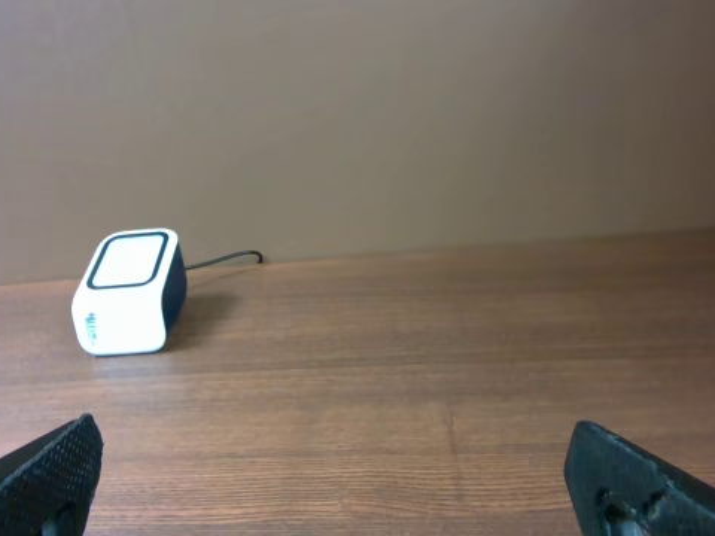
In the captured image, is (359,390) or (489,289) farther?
(489,289)

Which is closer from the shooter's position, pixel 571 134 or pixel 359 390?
pixel 359 390

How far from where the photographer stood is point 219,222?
2.028 ft

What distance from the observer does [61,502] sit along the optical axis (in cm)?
8.0

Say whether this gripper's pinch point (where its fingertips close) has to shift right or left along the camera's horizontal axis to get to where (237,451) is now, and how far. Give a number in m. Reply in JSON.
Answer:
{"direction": "left", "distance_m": 0.082}

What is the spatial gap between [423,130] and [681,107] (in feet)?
0.968

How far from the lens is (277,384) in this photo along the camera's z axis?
41.1 centimetres

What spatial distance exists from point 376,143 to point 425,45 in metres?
0.119

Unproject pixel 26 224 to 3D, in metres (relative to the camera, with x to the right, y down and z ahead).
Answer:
(-0.437, -0.058, 0.612)

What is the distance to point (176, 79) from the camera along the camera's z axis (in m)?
0.537

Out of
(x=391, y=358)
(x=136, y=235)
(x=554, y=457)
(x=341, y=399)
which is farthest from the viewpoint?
(x=136, y=235)

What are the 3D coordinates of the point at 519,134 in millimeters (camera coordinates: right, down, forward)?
(190, -157, 577)

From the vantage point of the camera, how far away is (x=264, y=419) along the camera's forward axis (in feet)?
1.226

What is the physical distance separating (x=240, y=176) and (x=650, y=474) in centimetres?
57.0

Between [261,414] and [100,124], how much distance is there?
40.8 centimetres

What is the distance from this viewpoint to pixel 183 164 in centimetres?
58.3

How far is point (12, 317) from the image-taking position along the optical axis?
0.557m

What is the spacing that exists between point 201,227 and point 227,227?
3.3cm

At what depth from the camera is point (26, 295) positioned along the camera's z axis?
60.9 cm

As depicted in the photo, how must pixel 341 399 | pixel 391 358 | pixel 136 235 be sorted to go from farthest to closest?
pixel 136 235 → pixel 391 358 → pixel 341 399

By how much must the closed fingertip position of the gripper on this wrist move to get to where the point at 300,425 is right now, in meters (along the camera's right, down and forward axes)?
(-0.039, 0.084, 0.269)

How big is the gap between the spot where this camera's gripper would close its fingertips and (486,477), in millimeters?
254

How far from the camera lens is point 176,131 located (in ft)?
1.851

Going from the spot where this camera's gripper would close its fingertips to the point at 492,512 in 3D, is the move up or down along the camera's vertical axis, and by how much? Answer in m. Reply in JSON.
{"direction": "down", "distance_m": 0.110}

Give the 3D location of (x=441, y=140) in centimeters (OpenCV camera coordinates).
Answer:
(9.9, -15.1, 57.8)

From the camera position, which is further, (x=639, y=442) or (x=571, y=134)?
(x=571, y=134)

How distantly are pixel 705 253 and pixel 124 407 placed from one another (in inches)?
25.24
